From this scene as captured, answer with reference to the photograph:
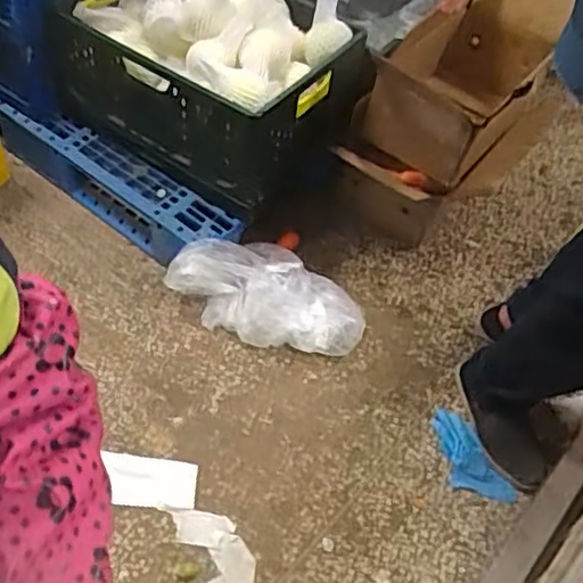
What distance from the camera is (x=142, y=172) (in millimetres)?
1645

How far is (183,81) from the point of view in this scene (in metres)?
1.40

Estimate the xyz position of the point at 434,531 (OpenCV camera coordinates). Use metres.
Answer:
(0.257, 0.439, 1.390)

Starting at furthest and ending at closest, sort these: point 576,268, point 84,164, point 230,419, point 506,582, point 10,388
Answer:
point 84,164
point 230,419
point 506,582
point 576,268
point 10,388

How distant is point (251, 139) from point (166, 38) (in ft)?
0.92

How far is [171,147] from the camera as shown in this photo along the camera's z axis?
157.2 centimetres

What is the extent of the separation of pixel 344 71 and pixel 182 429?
793mm

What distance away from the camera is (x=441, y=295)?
5.541ft

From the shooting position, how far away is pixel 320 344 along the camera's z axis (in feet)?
5.02

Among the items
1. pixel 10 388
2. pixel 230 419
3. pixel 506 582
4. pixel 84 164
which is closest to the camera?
pixel 10 388

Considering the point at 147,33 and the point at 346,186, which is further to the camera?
the point at 346,186

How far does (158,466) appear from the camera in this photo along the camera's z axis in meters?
1.40

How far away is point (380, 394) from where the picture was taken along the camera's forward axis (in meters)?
1.54

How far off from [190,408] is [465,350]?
59.7 centimetres

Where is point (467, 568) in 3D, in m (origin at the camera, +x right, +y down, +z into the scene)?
(0.306, 0.490, 1.349)

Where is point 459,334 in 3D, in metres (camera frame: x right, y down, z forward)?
(0.358, 0.091, 1.640)

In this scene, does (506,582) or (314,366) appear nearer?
(506,582)

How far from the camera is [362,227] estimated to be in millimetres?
1812

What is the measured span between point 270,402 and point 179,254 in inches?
14.12

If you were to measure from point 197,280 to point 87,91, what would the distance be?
51.3 cm

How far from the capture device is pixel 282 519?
137.2 centimetres

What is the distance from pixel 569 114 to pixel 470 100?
0.40 metres
